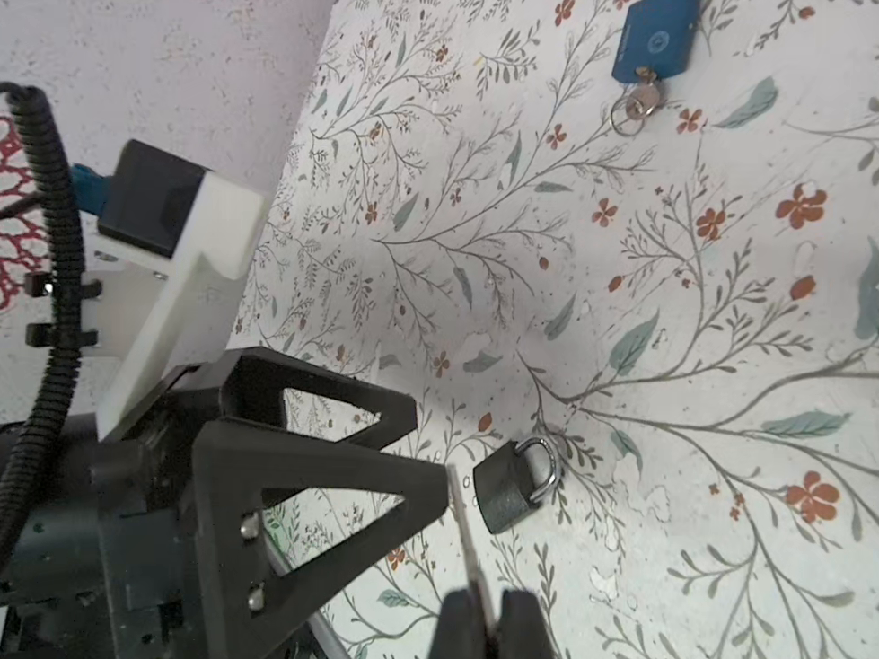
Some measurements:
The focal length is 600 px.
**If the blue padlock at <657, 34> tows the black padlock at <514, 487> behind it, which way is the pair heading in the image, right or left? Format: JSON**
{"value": "right"}

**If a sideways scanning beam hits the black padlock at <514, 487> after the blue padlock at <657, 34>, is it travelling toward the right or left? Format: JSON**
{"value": "left"}

